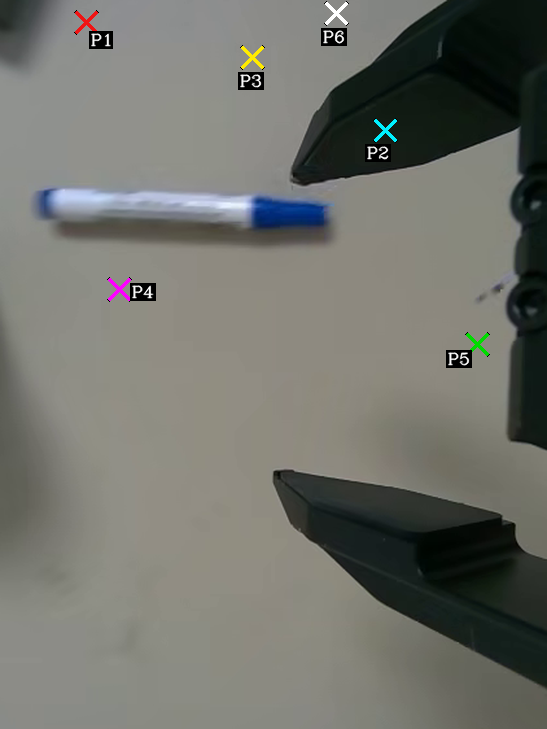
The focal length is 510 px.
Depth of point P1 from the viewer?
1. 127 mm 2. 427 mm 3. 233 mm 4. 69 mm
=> 3. 233 mm
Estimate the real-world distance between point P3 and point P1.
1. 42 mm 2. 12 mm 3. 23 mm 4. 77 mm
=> 4. 77 mm
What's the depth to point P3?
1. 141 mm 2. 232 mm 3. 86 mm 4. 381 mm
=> 2. 232 mm
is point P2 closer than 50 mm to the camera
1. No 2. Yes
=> 1. No
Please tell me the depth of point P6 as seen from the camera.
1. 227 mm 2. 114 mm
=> 1. 227 mm
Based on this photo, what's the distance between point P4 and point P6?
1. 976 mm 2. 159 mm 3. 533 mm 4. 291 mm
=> 2. 159 mm
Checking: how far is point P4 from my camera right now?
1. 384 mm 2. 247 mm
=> 2. 247 mm
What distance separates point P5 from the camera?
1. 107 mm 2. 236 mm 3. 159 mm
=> 2. 236 mm
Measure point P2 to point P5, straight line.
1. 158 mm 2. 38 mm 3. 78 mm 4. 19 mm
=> 1. 158 mm
